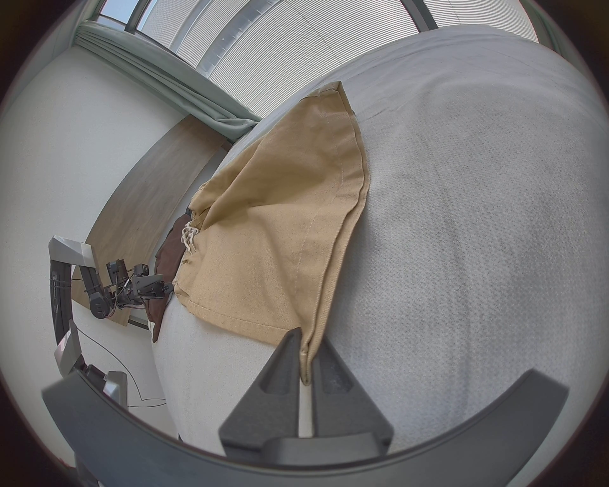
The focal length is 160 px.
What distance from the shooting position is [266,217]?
0.458ft

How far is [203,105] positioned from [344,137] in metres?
1.373

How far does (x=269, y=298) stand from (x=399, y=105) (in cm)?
21.5

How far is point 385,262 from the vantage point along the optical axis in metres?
0.076

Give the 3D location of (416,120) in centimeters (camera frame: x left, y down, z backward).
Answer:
(-9.3, -10.1, -9.8)

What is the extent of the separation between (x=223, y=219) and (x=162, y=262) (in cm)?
40.4

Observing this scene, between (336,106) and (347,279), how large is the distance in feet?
0.464

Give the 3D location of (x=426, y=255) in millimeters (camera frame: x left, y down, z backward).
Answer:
(-56, 5, -64)

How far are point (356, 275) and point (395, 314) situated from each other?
28 millimetres

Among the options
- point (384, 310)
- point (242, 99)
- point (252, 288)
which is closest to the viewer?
point (384, 310)

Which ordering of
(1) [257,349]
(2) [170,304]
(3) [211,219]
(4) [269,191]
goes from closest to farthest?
(1) [257,349]
(4) [269,191]
(3) [211,219]
(2) [170,304]

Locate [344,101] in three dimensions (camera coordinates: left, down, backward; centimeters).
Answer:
(-3.6, -12.3, -11.2)

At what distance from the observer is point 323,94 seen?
115mm

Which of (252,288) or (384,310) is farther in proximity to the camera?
(252,288)

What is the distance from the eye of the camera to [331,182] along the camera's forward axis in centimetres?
12.4

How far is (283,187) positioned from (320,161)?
4.7 centimetres

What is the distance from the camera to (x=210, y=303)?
14.8 cm

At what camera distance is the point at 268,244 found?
13.3 centimetres

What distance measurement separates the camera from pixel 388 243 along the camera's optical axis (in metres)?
0.079

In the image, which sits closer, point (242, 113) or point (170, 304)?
point (170, 304)

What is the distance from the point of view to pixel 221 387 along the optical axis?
0.108m

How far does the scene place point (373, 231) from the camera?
0.088 meters
